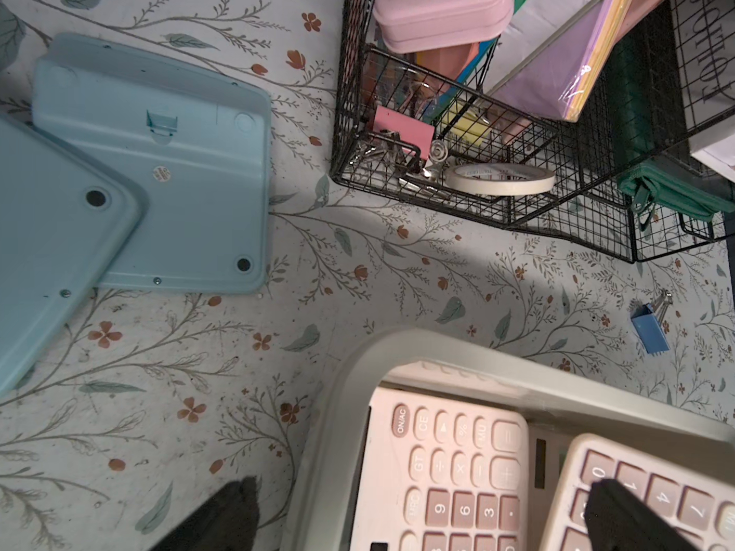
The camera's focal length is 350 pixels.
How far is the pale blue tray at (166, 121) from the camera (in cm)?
21.4
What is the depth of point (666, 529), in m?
0.07
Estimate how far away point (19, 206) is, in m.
0.17
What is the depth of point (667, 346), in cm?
42.8
